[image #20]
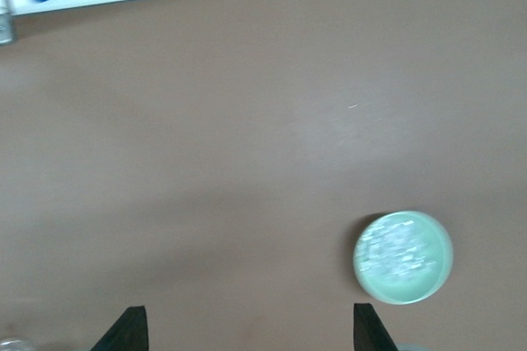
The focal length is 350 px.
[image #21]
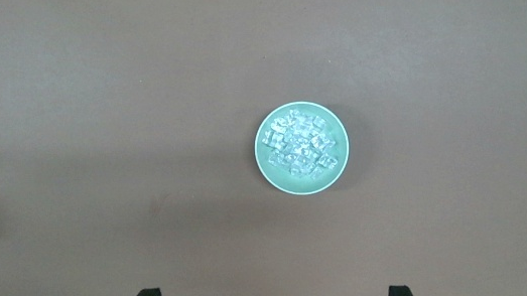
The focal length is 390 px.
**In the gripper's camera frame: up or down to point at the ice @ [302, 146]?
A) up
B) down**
A

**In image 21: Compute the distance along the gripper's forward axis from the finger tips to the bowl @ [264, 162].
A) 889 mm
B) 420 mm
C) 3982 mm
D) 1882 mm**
B

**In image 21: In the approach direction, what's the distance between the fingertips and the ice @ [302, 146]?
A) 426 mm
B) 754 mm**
A

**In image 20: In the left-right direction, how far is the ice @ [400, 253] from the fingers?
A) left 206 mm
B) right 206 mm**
B

